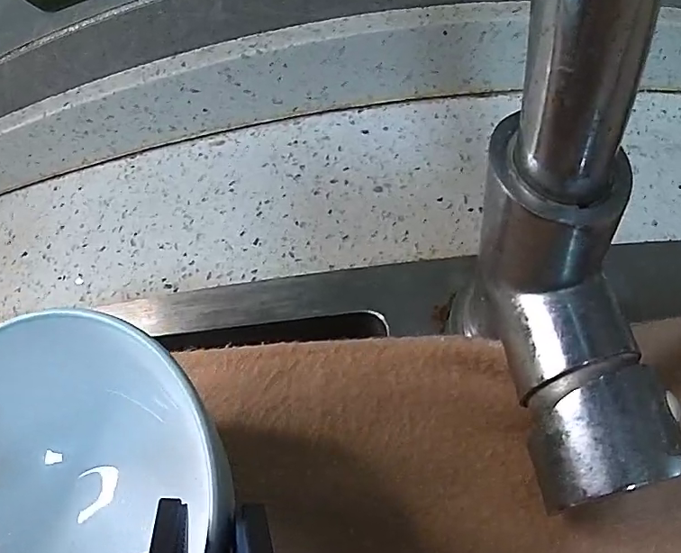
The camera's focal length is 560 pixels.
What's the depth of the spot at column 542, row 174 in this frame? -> 11.6cm or so.
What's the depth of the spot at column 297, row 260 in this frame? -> 24.0cm or so.
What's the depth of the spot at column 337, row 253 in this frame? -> 23.9cm or so.
